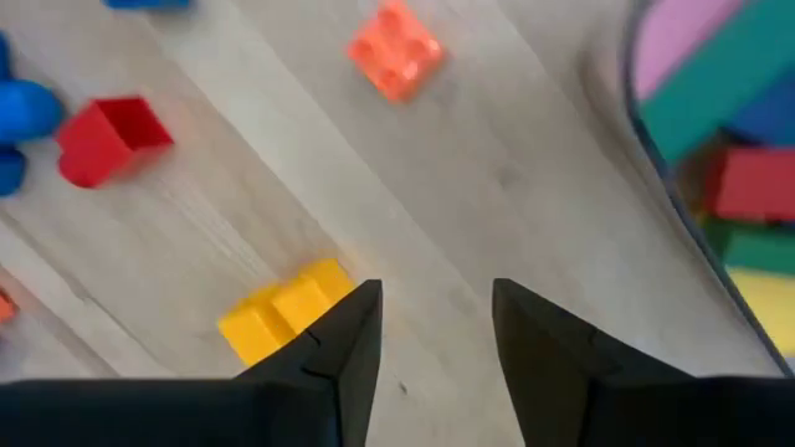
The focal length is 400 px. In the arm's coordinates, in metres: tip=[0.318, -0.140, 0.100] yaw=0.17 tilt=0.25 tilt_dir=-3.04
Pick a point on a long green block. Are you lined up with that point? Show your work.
Long green block: pixel (747, 55)
Where the gripper would land: (470, 195)
Error right in the picture: about 0.092 m
Error up in the picture: about 0.064 m
Picture right, in the arm's axes = (cos(yaw), sin(yaw)) = (cos(0.17), sin(0.17)) = (0.986, 0.169)
Picture up, in the arm's axes = (-sin(yaw), cos(yaw)) = (-0.169, 0.986)
Move = error right * picture right + error up * picture up = 0.092 * (0.986, 0.169) + 0.064 * (-0.169, 0.986) = (0.080, 0.079) m
Target = tip + move = (0.318, -0.140) + (0.080, 0.079) = (0.398, -0.061) m
Length of the move = sqrt(0.080^2 + 0.079^2) = 0.112 m
Lined up (within 0.02 m)? 0.112 >= 0.02, so no
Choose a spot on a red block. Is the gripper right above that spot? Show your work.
Red block: pixel (114, 137)
Where the gripper would land: (470, 195)
Error right in the picture: about -0.177 m
Error up in the picture: about 0.027 m
Picture right, in the arm's axes = (cos(yaw), sin(yaw)) = (cos(0.17), sin(0.17)) = (0.986, 0.169)
Picture up, in the arm's axes = (-sin(yaw), cos(yaw)) = (-0.169, 0.986)
Move = error right * picture right + error up * picture up = -0.177 * (0.986, 0.169) + 0.027 * (-0.169, 0.986) = (-0.179, -0.003) m
Target = tip + move = (0.318, -0.140) + (-0.179, -0.003) = (0.139, -0.143) m
Length of the move = sqrt((-0.179)^2 + (-0.003)^2) = 0.179 m
Lined up (within 0.02 m)? 0.179 >= 0.02, so no
